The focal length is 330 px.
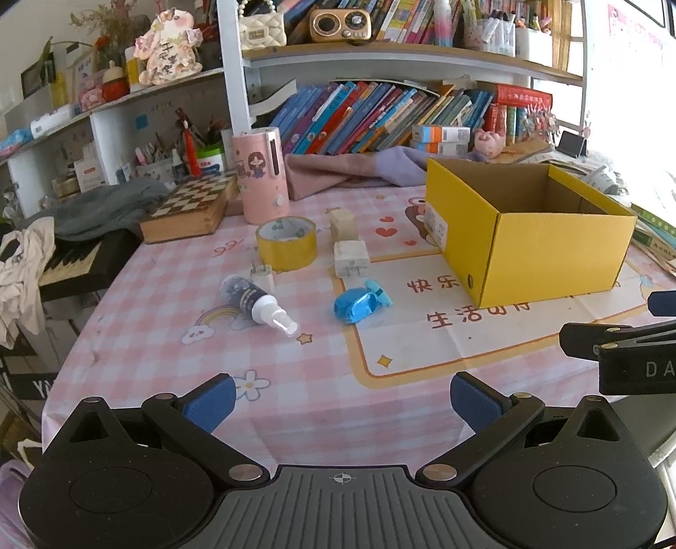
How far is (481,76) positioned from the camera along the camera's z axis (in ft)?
2.848

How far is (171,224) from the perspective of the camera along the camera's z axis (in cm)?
55.2

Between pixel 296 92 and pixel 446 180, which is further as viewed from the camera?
pixel 296 92

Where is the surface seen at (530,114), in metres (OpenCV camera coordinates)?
(0.543, -0.469, 0.748)

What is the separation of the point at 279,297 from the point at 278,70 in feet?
2.601

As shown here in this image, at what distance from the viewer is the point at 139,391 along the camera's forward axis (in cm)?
28.1

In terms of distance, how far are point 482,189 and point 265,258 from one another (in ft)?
1.169

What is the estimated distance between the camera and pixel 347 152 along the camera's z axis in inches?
32.44

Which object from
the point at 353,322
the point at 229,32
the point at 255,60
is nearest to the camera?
the point at 353,322

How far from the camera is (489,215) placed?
312 mm

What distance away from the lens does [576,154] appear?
0.693 metres

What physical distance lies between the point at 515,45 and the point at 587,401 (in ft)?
3.021

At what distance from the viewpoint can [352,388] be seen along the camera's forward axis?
0.924 feet

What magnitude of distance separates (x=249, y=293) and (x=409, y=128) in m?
0.666

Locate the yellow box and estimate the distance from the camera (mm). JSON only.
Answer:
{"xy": [543, 251], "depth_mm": 313}

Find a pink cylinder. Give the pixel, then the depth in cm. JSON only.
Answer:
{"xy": [261, 176], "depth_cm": 53.7}

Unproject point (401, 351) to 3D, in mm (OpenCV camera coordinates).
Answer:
(62, 75, 314)

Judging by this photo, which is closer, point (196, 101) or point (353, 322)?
point (353, 322)

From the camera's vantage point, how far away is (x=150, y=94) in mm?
765
